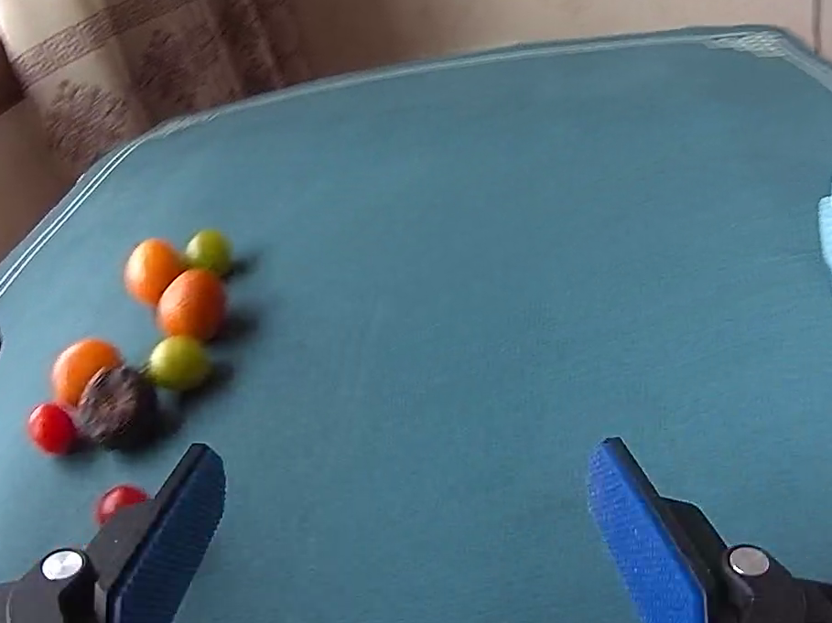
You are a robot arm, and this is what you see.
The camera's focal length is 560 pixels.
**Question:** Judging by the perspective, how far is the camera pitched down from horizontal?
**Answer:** 41°

